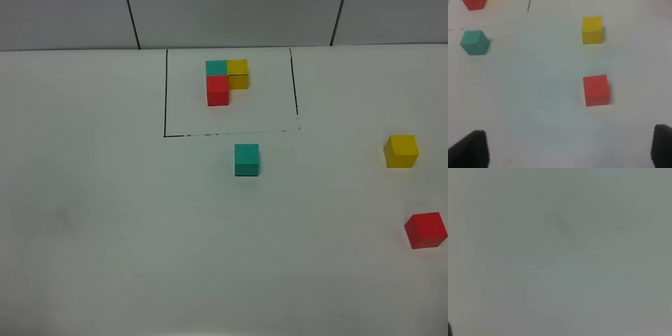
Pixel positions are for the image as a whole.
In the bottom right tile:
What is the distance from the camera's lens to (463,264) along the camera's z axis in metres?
0.361

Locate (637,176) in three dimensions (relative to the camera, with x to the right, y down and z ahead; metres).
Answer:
(0.090, -0.088, 0.407)

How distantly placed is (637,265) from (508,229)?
137 mm

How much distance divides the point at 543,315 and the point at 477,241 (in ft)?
0.340

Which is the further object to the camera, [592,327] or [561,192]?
[561,192]

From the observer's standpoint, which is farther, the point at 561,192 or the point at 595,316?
the point at 561,192

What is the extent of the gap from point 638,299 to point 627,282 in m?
0.019

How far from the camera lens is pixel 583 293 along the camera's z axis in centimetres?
34.4

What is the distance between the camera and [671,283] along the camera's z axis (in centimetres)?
34.6

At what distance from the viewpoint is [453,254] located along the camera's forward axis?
0.367 metres

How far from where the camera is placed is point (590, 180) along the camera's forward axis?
1.329ft

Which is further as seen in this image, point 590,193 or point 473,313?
point 590,193

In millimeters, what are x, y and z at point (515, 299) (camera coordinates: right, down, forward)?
(-41, 43, 343)

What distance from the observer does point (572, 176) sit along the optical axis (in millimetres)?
409

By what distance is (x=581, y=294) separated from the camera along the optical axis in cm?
34.4

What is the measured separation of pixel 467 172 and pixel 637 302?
238 millimetres

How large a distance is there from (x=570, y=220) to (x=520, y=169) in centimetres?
9.1

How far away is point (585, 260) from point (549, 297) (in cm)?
5.1

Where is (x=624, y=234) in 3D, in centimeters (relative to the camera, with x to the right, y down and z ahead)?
(6.7, -1.8, 37.2)

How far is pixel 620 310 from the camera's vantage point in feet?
1.101

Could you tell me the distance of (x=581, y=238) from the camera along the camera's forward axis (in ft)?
1.218
